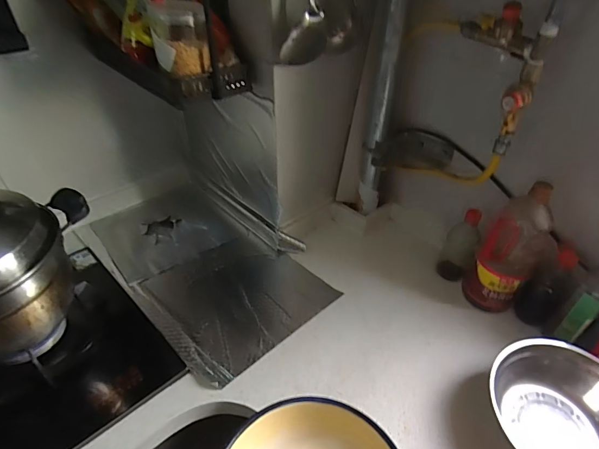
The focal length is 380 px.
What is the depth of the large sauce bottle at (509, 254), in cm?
77.4
